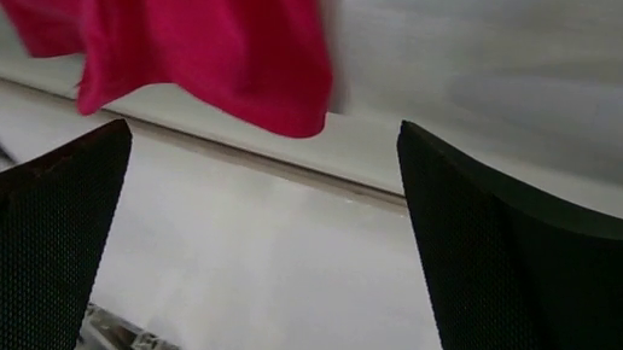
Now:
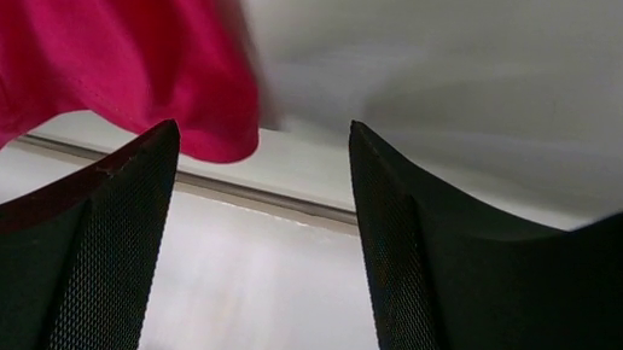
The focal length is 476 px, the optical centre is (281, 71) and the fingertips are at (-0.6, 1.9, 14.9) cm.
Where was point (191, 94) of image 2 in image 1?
[278, 75]
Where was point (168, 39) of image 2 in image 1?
[267, 22]
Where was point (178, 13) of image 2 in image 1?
[279, 0]
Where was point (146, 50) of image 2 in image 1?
[250, 30]
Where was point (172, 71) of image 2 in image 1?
[265, 54]
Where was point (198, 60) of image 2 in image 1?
[289, 46]
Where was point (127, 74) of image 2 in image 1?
[221, 53]
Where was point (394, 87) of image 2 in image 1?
[462, 84]
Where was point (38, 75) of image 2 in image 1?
[140, 47]
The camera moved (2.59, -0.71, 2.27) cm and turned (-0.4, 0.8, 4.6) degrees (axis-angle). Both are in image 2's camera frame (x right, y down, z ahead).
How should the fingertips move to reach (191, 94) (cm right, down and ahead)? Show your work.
Same point in image 1: (278, 75)
Lens distortion: small
With the camera's turn undone = (278, 75) rotated by (0.4, -0.8, -4.6) degrees = (272, 72)
Shift in x = 272 − 191 = 81 px
Pixels from centre = 272 − 281 = -9 px
Depth = (focal length × move right − pixels from centre × move ahead) ÷ shift = (476 × 2.59 − (-9) × 2.27) ÷ 81 = (1232.84 − (-20.43)) ÷ 81 = 1253.27 ÷ 81 = 15.5 cm
Right of the camera = (x − centre x) × depth ÷ focal length = (191 − 281) × 15.5 ÷ 476 = -2.9 cm
Down from the camera = (y − centre y) × depth ÷ focal length = (94 − 71) × 15.5 ÷ 476 = 0.7 cm
From the fingertips = (right, down, depth) − fingertips = (-2.9, 0.7, 15.5) − (-0.6, 1.9, 14.9) = (-2.3, -1.2, 0.6) cm
If I closed now, would that point be between the fingertips? maybe
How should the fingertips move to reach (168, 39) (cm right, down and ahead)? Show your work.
Same point in image 1: (267, 22)
Lens distortion: small
With the camera's turn undone = (267, 22) rotated by (0.4, -0.8, -4.6) degrees = (256, 20)
Shift in x = 256 − 168 = 88 px
Pixels from centre = 256 − 281 = -25 px
Depth = (focal length × move right − pixels from centre × move ahead) ÷ shift = (476 × 2.59 − (-25) × 2.27) ÷ 88 = (1232.84 − (-56.75)) ÷ 88 = 1289.59 ÷ 88 = 14.7 cm
Right of the camera = (x − centre x) × depth ÷ focal length = (168 − 281) × 14.7 ÷ 476 = -3.5 cm
Down from the camera = (y − centre y) × depth ÷ focal length = (39 − 71) × 14.7 ÷ 476 = -1.0 cm
From the fingertips = (right, down, depth) − fingertips = (-3.5, -1.0, 14.7) − (-0.6, 1.9, 14.9) = (-2.9, -2.9, -0.2) cm
If I closed now, would that point be between the fingertips? no
